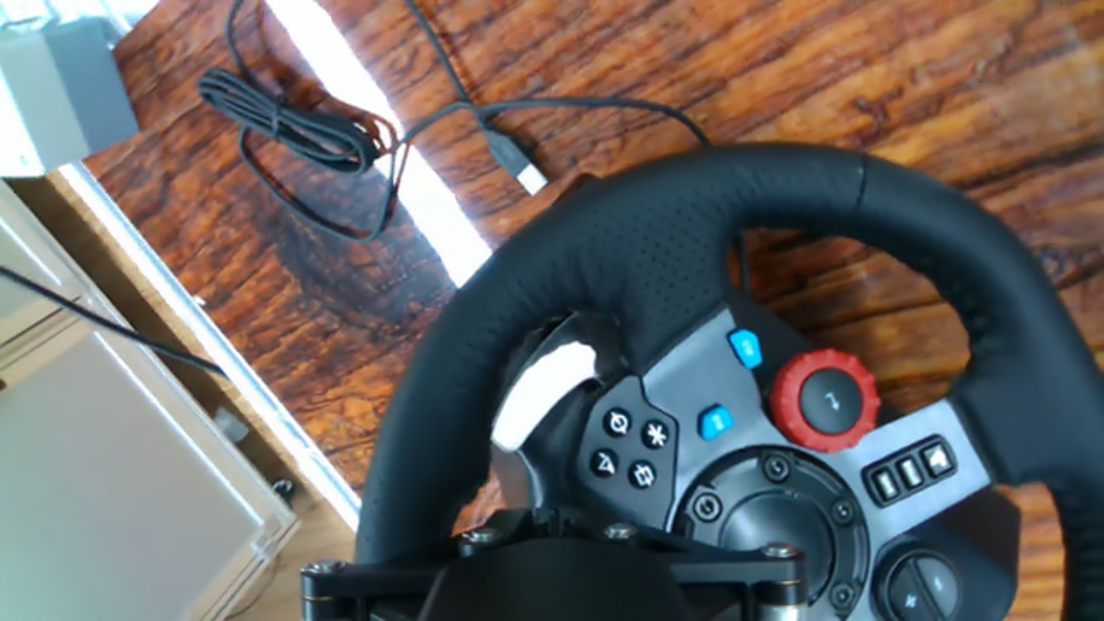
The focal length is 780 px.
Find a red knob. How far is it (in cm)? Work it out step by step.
Position in the image: (825, 402)
Endpoints: (773, 386), (874, 413)
Size in the image = sqrt((874 - 773)^2 + (413 - 386)^2) = 105 px
Actual size ≈ 3.5 cm
Distance from the camera = focal length * actual size / size in the image = 780 * 3.5 / 105 = 26.0 cm
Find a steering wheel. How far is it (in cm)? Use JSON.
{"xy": [618, 256], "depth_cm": 25.3}
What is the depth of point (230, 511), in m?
2.06
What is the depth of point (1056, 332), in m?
0.26
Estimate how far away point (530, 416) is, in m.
0.28
